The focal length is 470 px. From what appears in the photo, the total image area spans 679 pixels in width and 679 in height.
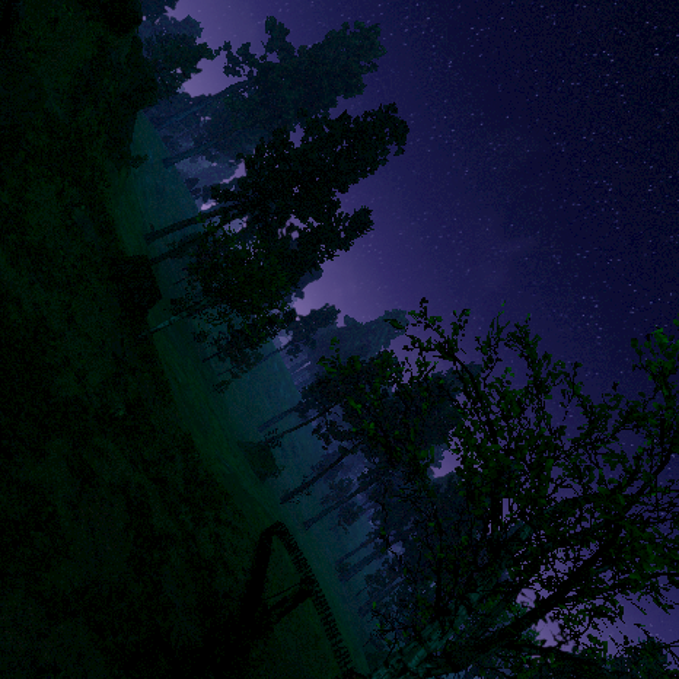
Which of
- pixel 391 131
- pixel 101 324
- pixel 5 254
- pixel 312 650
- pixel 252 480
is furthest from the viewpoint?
pixel 391 131

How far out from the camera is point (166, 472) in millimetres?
23216

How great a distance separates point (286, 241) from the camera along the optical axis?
65.5m

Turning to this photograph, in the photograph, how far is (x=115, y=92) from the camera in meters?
32.4

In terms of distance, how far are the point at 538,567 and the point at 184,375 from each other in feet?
142

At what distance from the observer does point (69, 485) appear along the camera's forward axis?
45.1ft

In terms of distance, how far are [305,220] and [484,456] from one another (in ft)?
177

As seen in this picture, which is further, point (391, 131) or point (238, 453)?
point (391, 131)

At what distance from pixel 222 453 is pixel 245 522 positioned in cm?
1223

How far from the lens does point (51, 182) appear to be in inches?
833

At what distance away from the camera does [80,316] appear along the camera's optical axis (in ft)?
70.1

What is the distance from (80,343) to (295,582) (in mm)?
32893

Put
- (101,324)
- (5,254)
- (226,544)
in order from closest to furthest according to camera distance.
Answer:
(5,254)
(101,324)
(226,544)

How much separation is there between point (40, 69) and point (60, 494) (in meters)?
20.8

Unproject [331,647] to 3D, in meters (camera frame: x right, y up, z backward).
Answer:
(-0.81, -29.50, -46.58)

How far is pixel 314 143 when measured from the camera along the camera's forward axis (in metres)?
65.3

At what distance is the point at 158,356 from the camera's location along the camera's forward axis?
36487 millimetres

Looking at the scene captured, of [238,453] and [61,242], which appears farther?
[238,453]

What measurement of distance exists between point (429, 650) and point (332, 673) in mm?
39460

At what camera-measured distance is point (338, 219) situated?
69466 mm

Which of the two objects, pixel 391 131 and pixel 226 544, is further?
pixel 391 131

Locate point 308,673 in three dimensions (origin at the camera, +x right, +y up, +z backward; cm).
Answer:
(-257, -2698, -3937)

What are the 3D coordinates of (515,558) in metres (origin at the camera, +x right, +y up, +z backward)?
(4.61, -5.73, -12.62)
